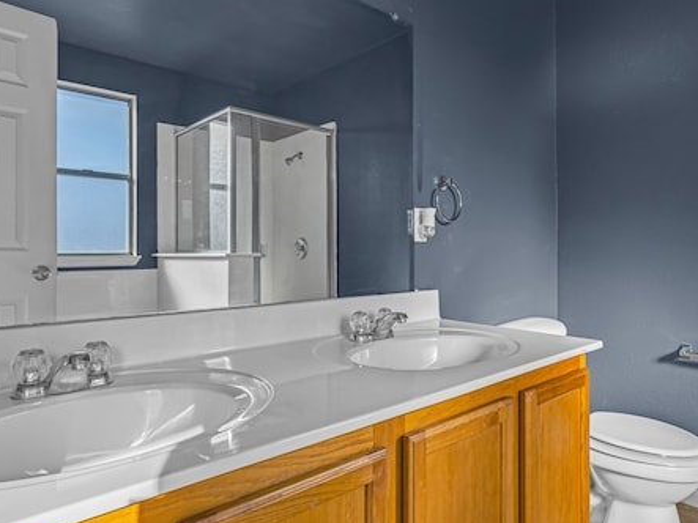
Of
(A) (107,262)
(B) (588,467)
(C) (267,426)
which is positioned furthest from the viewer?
(B) (588,467)

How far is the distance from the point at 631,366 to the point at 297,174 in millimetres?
1833

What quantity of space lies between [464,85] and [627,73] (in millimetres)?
872

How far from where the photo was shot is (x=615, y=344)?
2397 millimetres

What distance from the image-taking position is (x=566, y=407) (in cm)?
139

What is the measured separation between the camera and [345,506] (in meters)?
0.85

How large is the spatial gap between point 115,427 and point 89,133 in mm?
618

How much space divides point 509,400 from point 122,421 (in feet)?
2.73

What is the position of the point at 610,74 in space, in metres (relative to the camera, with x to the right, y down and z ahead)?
(1.22, -0.87, 2.35)

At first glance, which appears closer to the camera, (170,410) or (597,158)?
(170,410)

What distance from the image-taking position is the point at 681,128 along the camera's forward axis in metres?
2.15

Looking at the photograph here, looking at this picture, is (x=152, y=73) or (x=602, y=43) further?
(x=602, y=43)

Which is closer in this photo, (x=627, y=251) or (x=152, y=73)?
(x=152, y=73)

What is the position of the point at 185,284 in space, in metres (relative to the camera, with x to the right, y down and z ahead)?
(-0.40, 0.05, 1.23)

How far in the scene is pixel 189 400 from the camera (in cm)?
94

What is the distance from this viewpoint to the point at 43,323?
1034 millimetres

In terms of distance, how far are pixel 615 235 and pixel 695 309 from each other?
0.45 meters

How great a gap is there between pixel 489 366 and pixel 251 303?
63 cm

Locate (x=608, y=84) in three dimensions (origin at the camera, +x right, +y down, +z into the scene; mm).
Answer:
(1217, -832, 2357)

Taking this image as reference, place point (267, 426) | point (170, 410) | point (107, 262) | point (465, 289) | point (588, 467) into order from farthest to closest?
point (465, 289) → point (588, 467) → point (107, 262) → point (170, 410) → point (267, 426)

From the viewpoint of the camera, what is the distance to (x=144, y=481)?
0.60 m

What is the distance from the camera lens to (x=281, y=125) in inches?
57.2

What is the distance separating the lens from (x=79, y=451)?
0.88 m
